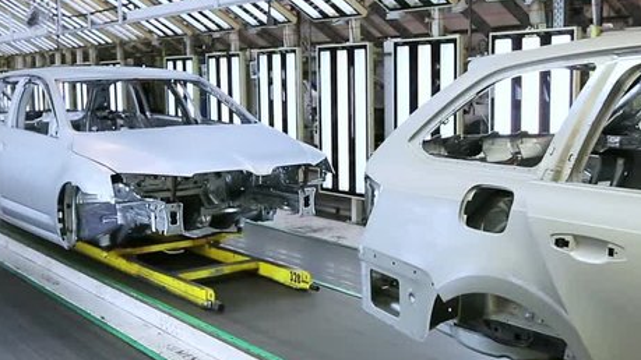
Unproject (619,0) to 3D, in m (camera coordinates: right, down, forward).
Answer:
(2.42, -1.45, 6.11)

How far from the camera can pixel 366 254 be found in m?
3.04

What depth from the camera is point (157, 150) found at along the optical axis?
488 centimetres

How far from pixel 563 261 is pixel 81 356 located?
9.31ft

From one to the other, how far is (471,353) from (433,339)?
267 mm

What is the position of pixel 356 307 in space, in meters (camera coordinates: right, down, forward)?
(0.23, 0.82, 4.80)

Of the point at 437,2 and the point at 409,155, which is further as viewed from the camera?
the point at 437,2

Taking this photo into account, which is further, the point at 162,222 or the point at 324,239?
the point at 324,239

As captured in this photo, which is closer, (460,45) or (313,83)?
(460,45)

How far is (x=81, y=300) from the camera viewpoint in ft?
16.5

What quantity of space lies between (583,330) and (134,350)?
2.75 m

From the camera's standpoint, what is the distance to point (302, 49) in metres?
8.73

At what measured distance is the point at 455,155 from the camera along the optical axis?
130 inches

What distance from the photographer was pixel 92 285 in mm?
5029

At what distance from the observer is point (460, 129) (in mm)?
6814

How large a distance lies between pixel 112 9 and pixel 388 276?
8.66 metres

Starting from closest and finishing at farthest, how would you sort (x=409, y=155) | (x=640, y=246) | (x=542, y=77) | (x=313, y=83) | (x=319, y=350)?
(x=640, y=246) → (x=409, y=155) → (x=319, y=350) → (x=542, y=77) → (x=313, y=83)

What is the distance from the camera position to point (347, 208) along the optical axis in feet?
28.0

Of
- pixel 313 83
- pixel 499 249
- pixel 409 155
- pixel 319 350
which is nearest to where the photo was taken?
pixel 499 249

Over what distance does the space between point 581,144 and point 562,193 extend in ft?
0.60

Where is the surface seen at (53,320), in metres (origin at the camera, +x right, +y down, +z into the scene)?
(-1.66, 0.87, 4.68)

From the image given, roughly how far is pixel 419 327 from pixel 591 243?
0.89 m

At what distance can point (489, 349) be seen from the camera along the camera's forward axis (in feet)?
9.71
